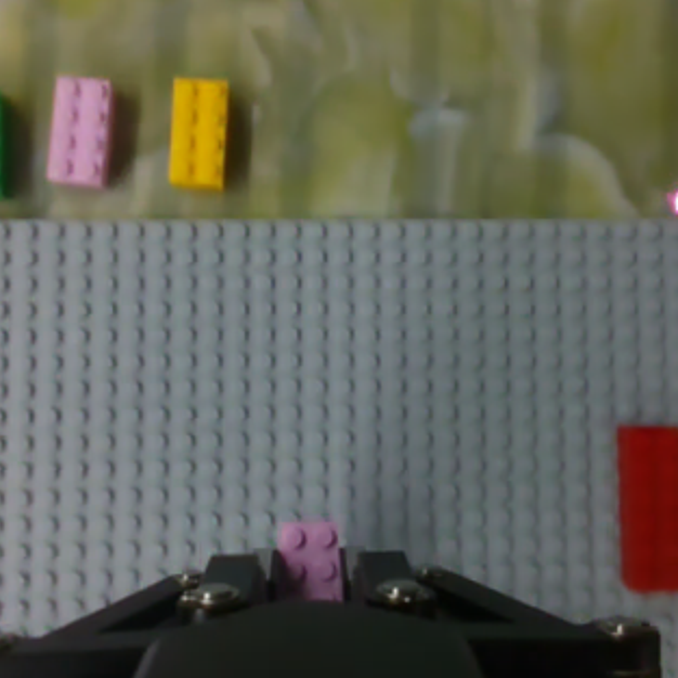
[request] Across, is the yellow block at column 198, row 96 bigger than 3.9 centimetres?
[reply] No.
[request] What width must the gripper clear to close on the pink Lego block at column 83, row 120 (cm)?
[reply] About 1.6 centimetres.
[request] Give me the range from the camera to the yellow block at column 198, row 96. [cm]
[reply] About 29.5 centimetres.
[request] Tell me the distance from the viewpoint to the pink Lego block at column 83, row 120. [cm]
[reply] About 29.3 centimetres.
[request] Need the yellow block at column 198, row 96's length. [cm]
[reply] About 3.2 centimetres.
